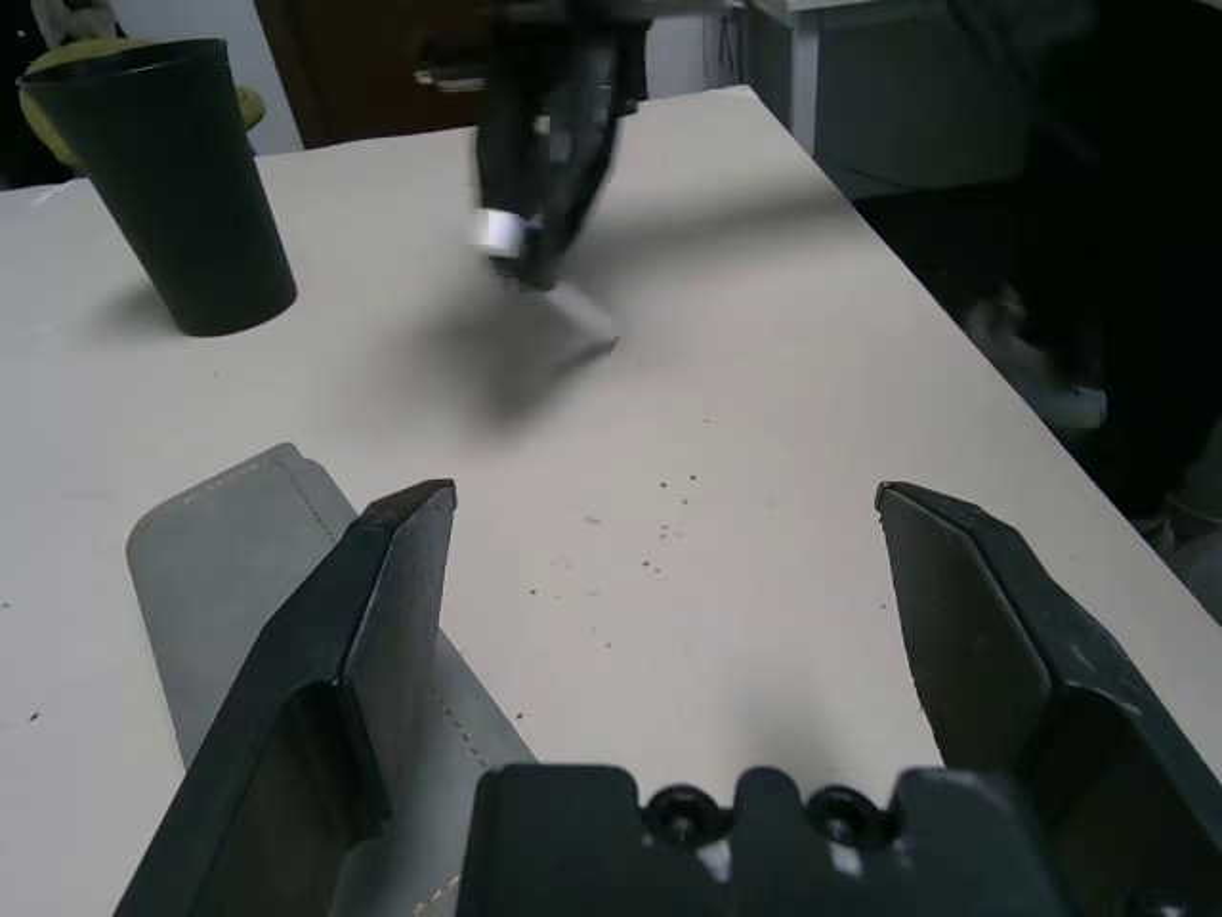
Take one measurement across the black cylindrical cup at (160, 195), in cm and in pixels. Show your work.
Actual size ≈ 13.6 cm
Opposite edges: (119, 55), (201, 335)
Size in the image = √((201 − 119)² + (335 − 55)²) = 292 px
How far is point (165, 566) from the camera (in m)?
0.20
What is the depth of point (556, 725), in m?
0.18
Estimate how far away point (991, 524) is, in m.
0.10
